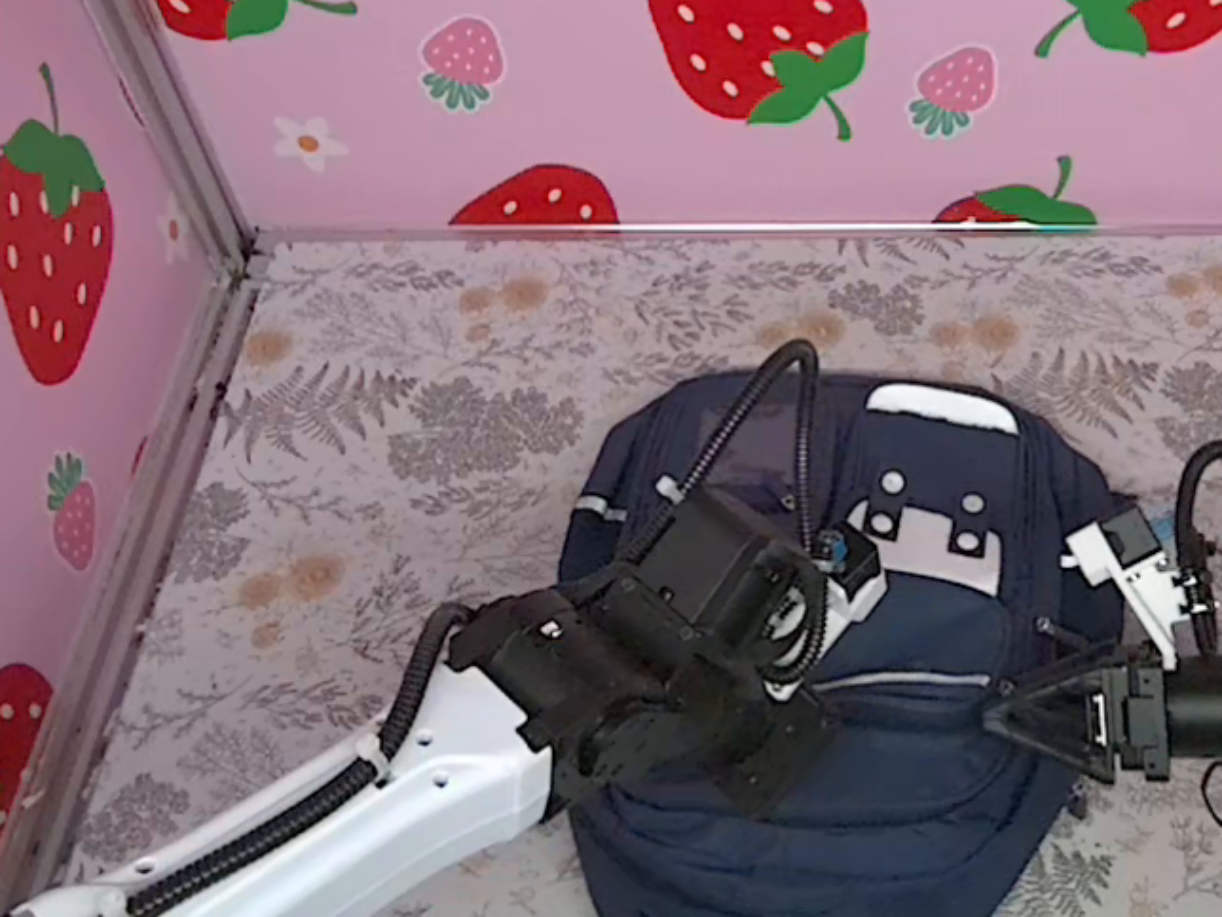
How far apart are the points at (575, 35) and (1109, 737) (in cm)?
70.8
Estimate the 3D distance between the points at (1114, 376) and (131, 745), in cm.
78.4
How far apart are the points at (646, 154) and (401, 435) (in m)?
0.317
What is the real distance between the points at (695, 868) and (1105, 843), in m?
0.278
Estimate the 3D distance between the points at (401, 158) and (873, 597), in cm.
68.8
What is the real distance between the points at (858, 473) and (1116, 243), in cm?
40.4
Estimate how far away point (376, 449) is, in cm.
110.5
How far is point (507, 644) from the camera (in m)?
0.566
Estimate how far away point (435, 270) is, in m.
1.227
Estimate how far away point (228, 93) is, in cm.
114.7
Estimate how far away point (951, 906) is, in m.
0.813
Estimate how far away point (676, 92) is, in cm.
116.8
